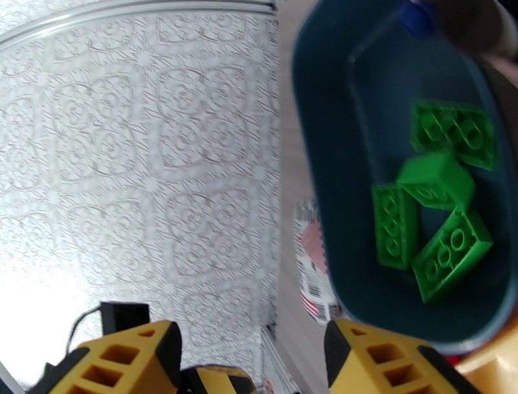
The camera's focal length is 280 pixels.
With focus locked on the green brick at pixel (x=463, y=241), does the green lego at pixel (x=394, y=205) sit in front of the focus or behind the focus?
Behind the focus.

Which thirds line would the green brick at pixel (x=463, y=241) have to cross the centre of the frame to reach: right or left?
Left.

If the gripper traveled in a straight line from the camera to each object, which trip would be longer, the green lego at pixel (x=394, y=205) or the green brick at pixel (x=463, y=241)?
The green lego.

